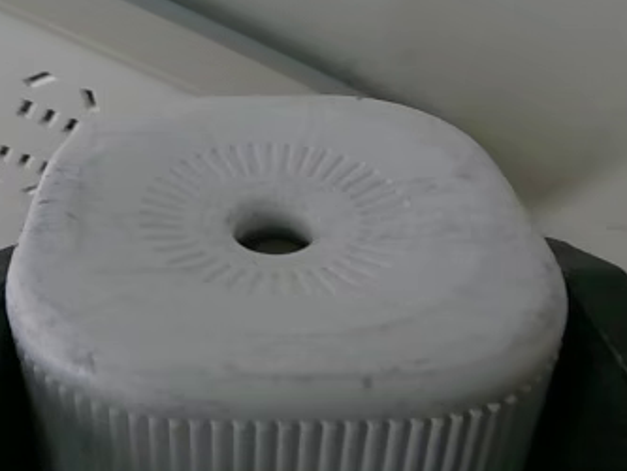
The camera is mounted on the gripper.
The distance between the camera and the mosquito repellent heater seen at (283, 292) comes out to 0.07 m.
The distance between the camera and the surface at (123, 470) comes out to 0.07 m.
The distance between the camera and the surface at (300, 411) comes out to 0.06 m.
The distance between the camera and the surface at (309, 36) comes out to 0.20 m.
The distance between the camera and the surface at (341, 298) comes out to 0.07 m.
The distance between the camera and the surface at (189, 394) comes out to 0.06 m.
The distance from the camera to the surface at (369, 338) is 0.07 m.
